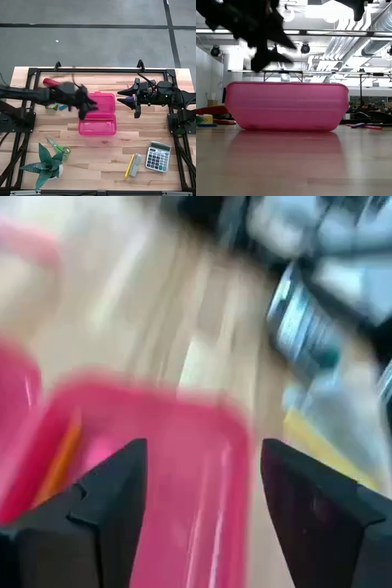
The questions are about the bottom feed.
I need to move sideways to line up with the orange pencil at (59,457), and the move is 3.7 inches to the left.
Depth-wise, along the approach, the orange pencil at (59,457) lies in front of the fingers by 4.8 inches.
